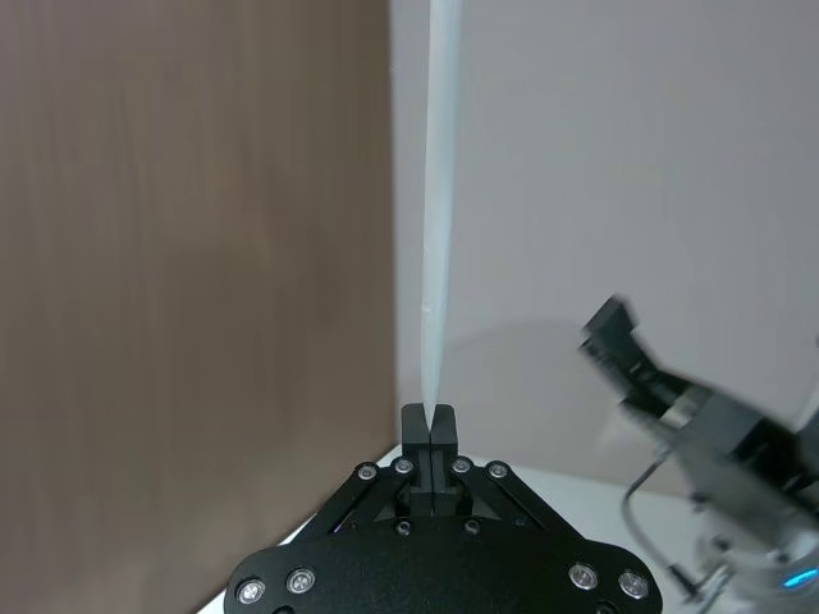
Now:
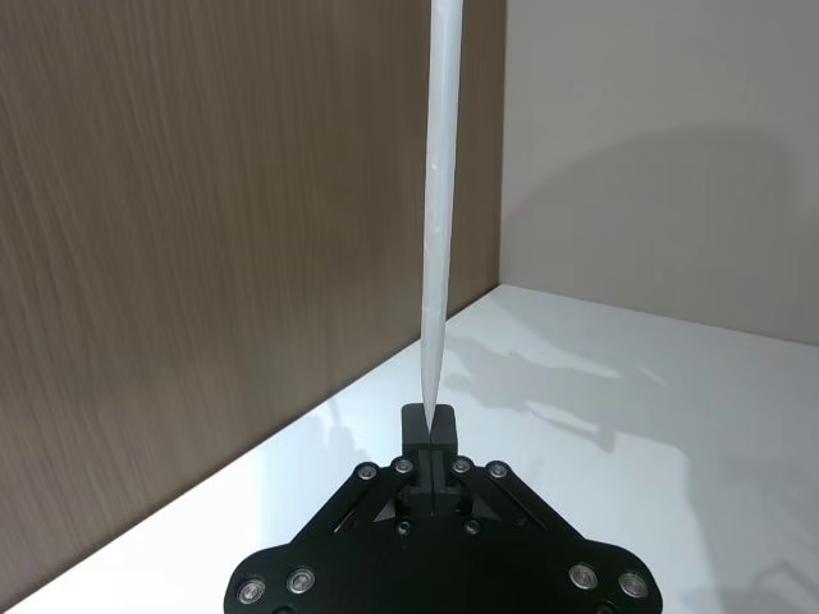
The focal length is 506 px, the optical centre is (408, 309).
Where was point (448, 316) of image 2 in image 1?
hidden
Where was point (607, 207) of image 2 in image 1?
[481, 379]
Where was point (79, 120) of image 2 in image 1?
[52, 372]
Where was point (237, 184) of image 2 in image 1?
[172, 399]
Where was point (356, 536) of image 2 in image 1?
on the gripper
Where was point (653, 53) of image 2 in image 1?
[503, 267]
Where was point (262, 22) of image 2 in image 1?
[201, 274]
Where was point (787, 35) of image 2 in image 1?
[588, 265]
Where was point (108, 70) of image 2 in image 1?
[79, 332]
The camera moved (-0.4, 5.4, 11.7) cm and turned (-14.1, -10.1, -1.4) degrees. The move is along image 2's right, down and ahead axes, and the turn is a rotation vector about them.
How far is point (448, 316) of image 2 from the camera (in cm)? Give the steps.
Same point in image 1: hidden, so can't triangulate
Depth ≈ 68.9 cm
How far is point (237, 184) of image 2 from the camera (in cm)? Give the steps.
Same point in image 1: (172, 399)
Lens distortion: small
Corrected for the turn = (172, 399) rotated by (14.1, 10.1, 1.4) degrees = (275, 267)
Parallax in y = 267 − 184 = 83 px
Pixels from centre = 267 − 309 = -42 px
Depth = (focal length × move down − pixels from centre × move ahead) ÷ parallax = (506 × 5.4 − (-42) × 11.7) ÷ 83 = (2732.4 − (-491.4)) ÷ 83 = 3223.8 ÷ 83 = 38.8 cm
